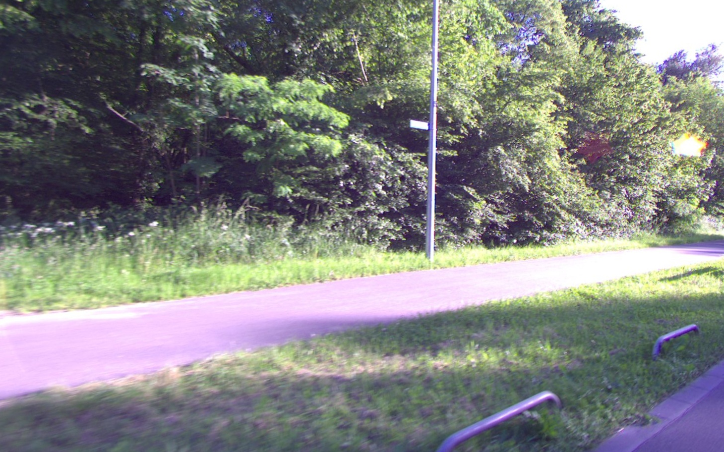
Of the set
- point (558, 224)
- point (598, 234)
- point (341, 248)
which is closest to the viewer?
point (341, 248)

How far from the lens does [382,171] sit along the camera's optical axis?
1119cm

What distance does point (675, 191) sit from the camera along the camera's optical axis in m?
25.4

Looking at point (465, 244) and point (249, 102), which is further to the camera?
point (465, 244)

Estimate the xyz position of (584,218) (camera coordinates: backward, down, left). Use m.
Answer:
(-17.10, -0.24, -7.71)

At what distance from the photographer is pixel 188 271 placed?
27.2 ft

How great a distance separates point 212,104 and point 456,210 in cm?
696

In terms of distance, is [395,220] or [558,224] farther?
[558,224]

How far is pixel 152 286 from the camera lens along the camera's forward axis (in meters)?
7.35

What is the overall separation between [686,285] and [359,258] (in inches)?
251

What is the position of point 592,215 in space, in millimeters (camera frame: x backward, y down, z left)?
(-17398, -367, -8144)

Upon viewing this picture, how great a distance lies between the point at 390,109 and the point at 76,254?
812 cm

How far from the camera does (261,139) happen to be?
12.3m

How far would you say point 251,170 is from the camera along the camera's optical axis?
11698 millimetres

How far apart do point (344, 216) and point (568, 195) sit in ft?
25.2

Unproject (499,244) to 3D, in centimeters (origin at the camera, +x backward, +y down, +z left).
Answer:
(-1485, 52, -412)

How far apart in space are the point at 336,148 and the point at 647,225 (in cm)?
1848

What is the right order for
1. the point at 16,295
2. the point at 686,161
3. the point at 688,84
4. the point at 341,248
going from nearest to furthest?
1. the point at 16,295
2. the point at 341,248
3. the point at 686,161
4. the point at 688,84

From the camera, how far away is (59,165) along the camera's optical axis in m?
12.0

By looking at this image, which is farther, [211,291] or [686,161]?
[686,161]

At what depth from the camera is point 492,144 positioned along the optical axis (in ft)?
45.3

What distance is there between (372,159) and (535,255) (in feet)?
18.3

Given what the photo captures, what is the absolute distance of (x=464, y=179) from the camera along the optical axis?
14295 mm
